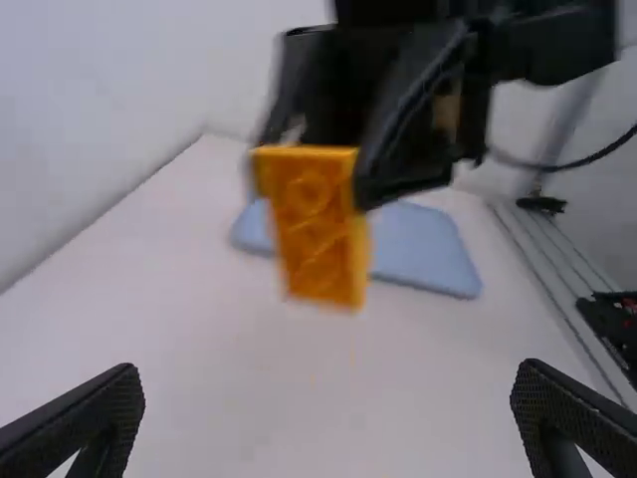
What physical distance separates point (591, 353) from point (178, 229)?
0.586 metres

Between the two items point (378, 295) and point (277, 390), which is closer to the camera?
point (277, 390)

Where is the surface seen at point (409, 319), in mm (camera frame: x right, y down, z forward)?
(106, 98, 501)

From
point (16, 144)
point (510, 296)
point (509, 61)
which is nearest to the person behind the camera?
point (509, 61)

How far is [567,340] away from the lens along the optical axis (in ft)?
1.734

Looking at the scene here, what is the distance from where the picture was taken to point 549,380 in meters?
0.080

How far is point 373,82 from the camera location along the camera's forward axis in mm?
171

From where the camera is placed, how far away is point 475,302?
22.24 inches

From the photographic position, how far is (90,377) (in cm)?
33.9

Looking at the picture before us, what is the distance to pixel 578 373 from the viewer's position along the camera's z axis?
47.6 cm

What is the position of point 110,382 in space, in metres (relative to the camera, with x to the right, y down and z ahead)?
(-0.046, 0.030, 0.081)

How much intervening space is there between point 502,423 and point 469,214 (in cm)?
53.0

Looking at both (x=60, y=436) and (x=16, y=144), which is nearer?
(x=60, y=436)

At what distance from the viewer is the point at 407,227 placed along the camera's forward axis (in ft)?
2.316

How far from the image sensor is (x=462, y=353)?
1.534 ft

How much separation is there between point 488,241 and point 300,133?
2.156 feet

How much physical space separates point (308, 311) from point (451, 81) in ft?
1.191

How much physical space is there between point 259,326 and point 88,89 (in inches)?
15.03

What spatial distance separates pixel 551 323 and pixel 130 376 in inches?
23.82

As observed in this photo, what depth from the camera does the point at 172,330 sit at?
403 millimetres

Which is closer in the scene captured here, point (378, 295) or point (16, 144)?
point (16, 144)

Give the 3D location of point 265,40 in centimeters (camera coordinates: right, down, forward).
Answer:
(-13.0, -42.5, 81.1)

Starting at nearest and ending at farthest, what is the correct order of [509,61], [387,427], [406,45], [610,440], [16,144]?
[610,440]
[406,45]
[509,61]
[387,427]
[16,144]
